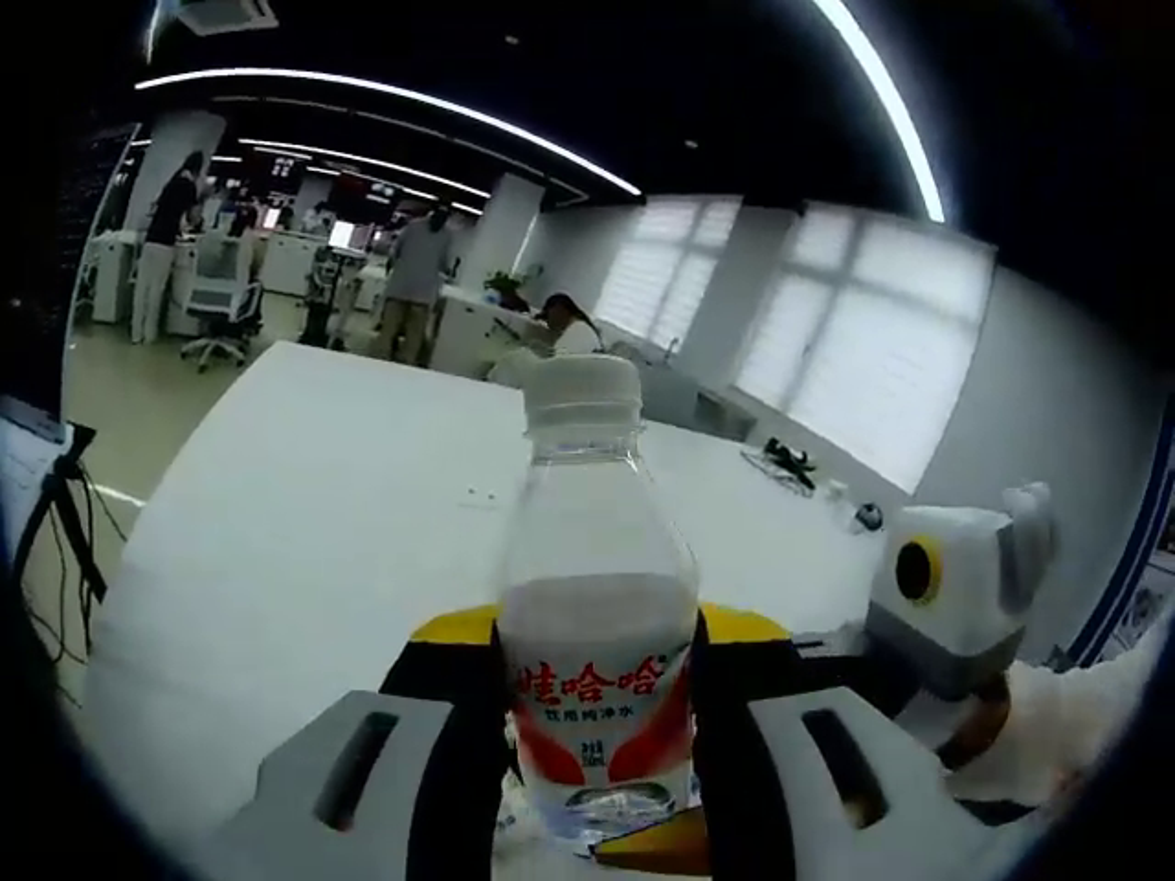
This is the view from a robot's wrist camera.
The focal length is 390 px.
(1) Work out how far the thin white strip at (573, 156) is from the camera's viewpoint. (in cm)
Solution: That's 360.8 centimetres.
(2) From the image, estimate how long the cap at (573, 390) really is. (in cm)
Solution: Roughly 2.9 centimetres.
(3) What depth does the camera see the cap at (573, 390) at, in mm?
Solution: That's 93 millimetres.
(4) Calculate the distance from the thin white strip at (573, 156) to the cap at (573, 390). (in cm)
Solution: My estimate is 477.8 centimetres.
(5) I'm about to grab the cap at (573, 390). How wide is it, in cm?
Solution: About 1.7 centimetres across.
